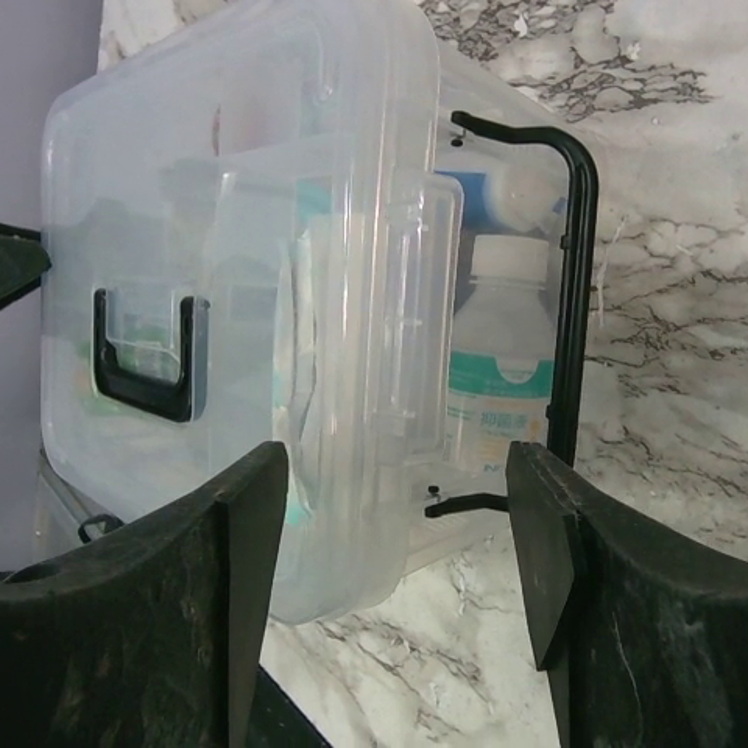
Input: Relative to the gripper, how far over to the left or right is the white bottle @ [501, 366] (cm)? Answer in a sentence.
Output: The off-center distance of the white bottle @ [501, 366] from the gripper centerline is 3.5 cm to the right.
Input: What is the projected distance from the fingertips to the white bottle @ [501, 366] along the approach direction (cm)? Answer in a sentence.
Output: Measured along the approach axis, the fingertips are short of the white bottle @ [501, 366] by 6.0 cm.
